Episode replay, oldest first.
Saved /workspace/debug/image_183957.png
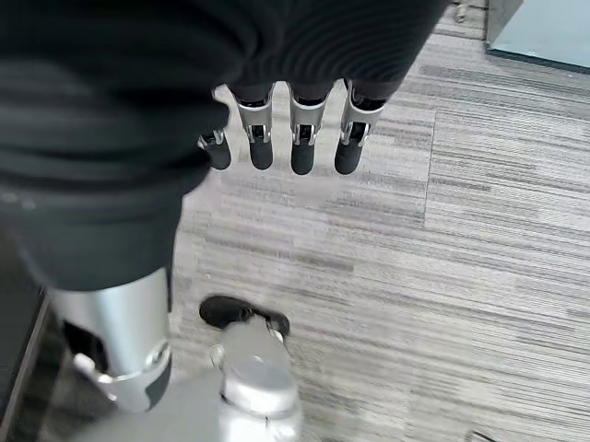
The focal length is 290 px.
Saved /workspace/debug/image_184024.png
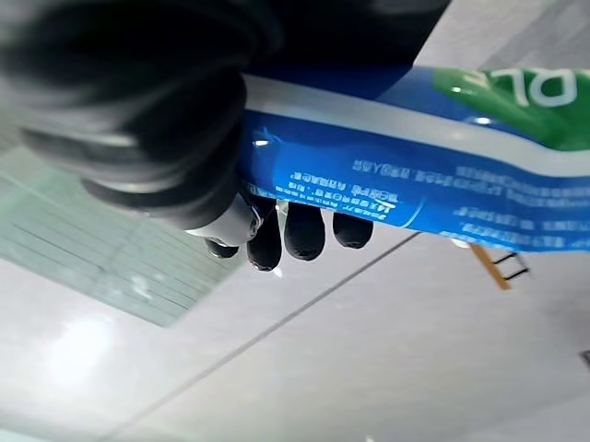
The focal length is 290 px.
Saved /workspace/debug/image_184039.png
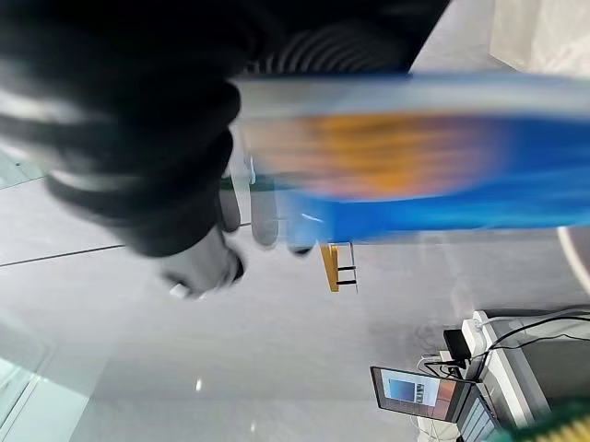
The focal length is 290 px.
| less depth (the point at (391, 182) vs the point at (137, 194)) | The point at (137, 194) |
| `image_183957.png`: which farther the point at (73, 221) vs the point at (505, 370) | The point at (505, 370) |
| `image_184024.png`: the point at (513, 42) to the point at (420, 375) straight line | 841mm |
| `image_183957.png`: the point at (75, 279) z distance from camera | 60mm |
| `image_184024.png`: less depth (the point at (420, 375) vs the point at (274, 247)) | The point at (274, 247) |
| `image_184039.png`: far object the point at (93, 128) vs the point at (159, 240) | The point at (159, 240) |
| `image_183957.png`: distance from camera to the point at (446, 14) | 684mm |
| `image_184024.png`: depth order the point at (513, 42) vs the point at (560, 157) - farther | The point at (513, 42) |
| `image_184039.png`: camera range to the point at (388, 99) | 79mm |
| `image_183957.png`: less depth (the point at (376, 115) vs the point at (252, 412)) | The point at (376, 115) |
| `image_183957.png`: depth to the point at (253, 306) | 579mm |
